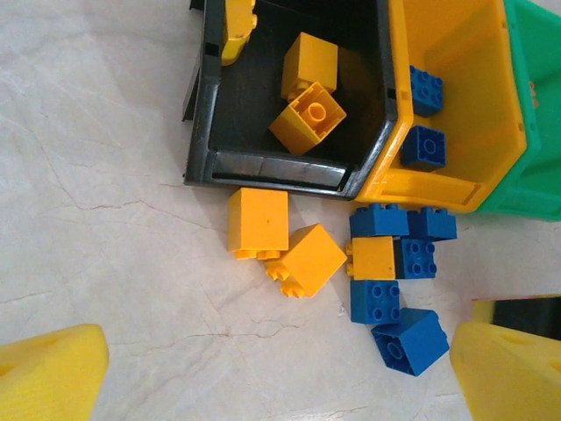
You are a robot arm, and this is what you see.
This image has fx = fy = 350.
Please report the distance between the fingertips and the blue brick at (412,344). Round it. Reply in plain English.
Measured from the fingertips, the blue brick at (412,344) is 7 inches away.

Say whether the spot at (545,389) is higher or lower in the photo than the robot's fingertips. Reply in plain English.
In the photo, the spot at (545,389) appears lower than the robot's fingertips.

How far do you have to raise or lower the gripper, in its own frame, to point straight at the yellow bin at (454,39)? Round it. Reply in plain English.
In the gripper's frame, the yellow bin sits relative to its pointing line, up or down, at 3 inches up.

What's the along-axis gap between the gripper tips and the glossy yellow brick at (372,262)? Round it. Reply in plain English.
The approach depth from the fingertips to the glossy yellow brick at (372,262) is about 6 inches.

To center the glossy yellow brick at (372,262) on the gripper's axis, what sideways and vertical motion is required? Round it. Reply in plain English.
The sideways and vertical offset from the gripper's axis to the glossy yellow brick at (372,262) is 3 inches right and 3 inches down.

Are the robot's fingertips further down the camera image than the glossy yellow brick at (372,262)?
Yes.

